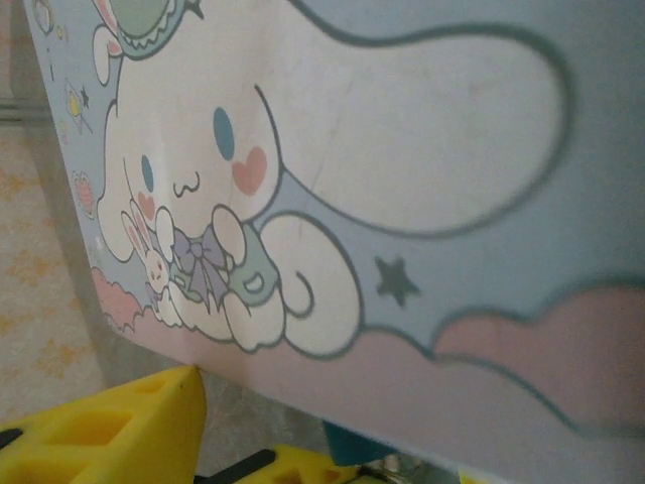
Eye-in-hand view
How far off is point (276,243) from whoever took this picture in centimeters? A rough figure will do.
6
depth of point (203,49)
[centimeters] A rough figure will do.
7
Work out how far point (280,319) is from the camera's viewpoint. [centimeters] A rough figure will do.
7
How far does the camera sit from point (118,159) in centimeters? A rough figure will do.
10
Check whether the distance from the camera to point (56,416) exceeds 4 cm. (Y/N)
Y
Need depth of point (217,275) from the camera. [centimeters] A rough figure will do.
8
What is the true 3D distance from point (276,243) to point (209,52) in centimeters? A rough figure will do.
3
